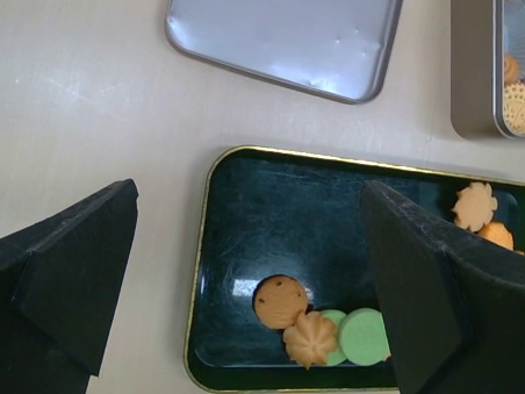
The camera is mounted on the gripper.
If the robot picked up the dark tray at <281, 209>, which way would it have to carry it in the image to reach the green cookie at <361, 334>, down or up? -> Down.
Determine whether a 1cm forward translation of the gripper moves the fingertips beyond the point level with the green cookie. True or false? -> False.
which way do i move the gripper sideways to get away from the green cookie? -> Left.
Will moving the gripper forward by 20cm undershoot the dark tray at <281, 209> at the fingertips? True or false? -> False.
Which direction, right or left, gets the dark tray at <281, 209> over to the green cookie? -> Right.
